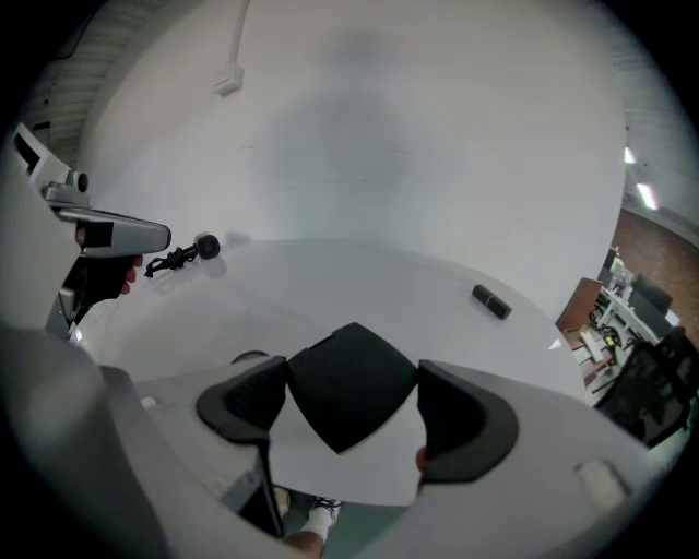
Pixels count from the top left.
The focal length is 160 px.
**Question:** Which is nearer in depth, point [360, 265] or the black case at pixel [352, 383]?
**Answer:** The black case at pixel [352, 383].

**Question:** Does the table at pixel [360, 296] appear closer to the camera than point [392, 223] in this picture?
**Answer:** Yes.

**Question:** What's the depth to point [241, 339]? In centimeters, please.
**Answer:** Approx. 18.1 centimeters.

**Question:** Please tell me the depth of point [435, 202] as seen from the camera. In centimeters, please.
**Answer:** Approx. 42.3 centimeters.

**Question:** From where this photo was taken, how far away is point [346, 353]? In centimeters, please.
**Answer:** Approx. 10.9 centimeters.

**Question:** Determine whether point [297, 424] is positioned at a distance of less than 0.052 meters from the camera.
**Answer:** No.

